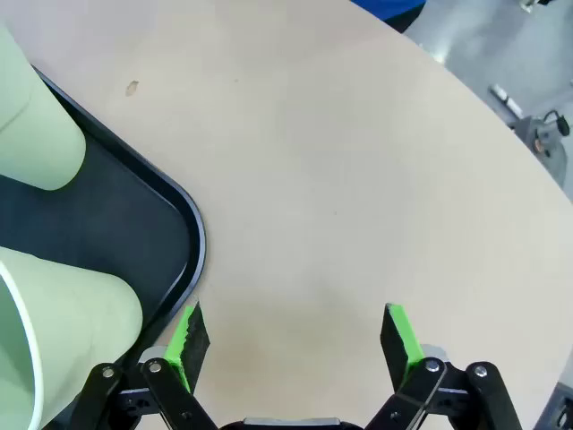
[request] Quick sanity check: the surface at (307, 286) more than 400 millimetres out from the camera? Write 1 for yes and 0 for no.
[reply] 0
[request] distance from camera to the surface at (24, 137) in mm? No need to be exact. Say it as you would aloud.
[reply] one hundred fifty millimetres
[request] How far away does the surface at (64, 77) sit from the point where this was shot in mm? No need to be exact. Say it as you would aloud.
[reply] two hundred fifty millimetres
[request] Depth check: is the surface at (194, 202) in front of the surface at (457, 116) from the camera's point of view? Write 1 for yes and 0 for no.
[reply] 1
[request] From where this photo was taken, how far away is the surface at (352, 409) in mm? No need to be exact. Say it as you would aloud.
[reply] two hundred forty-four millimetres
